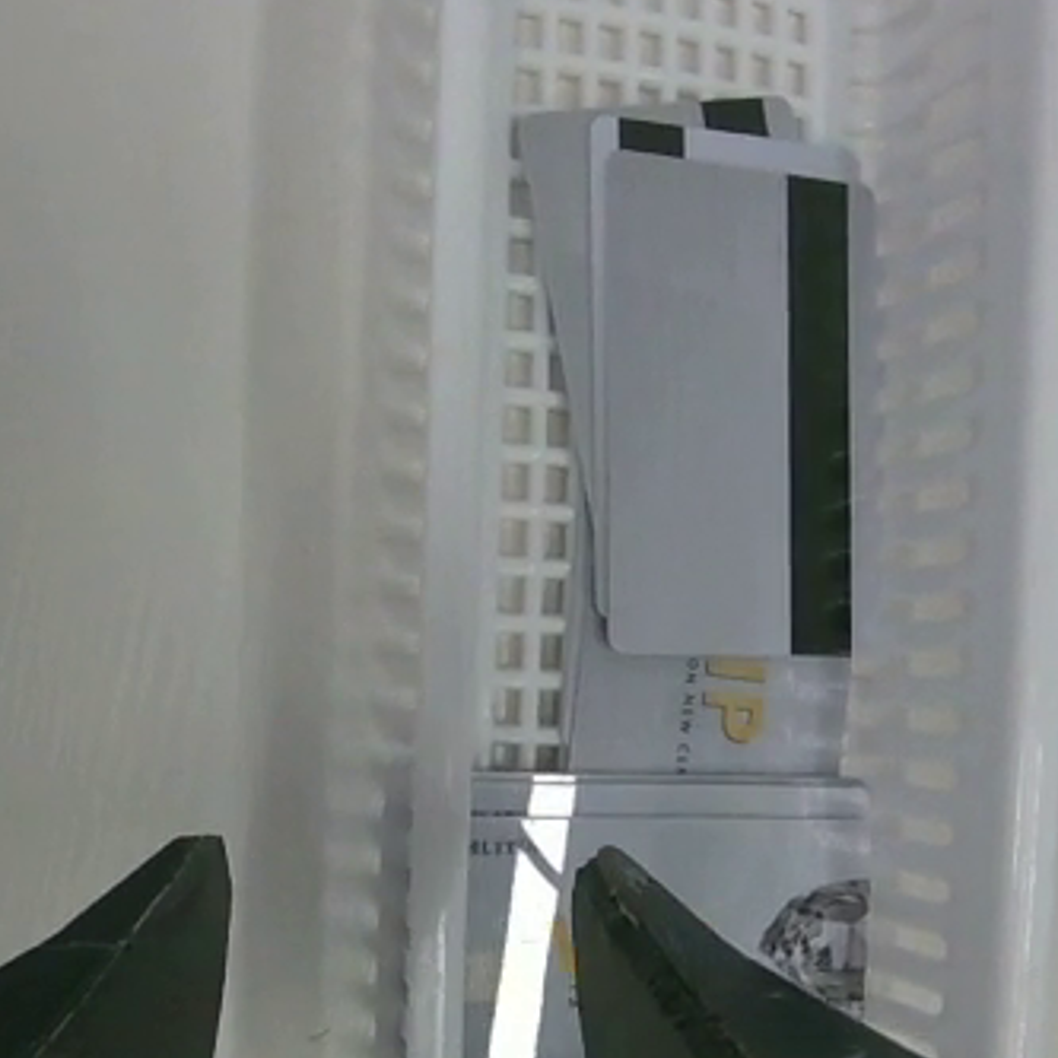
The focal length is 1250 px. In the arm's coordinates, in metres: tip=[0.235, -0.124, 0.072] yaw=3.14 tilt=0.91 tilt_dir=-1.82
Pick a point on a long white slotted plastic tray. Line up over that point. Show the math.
Long white slotted plastic tray: pixel (945, 65)
Where the gripper would land: (294, 839)
Gap right in the picture ≈ 0.121 m
Gap up in the picture ≈ 0.140 m
Picture right, in the arm's axes = (cos(yaw), sin(yaw)) = (cos(3.14), sin(3.14)) = (-1.000, 0.002)
Picture up, in the arm's axes = (-sin(yaw), cos(yaw)) = (-0.002, -1.000)
Move = gap right × picture right + gap up × picture up = 0.121 × (-1.000, 0.002) + 0.140 × (-0.002, -1.000) = (-0.121, -0.140) m
New position = tip + move = (0.235, -0.124) + (-0.121, -0.140) = (0.114, -0.264) m
Length of the move = √((-0.121)² + (-0.140)²) = 0.185 m
Lined up before the move (within 0.02 m)? 0.185 ≥ 0.02, so no
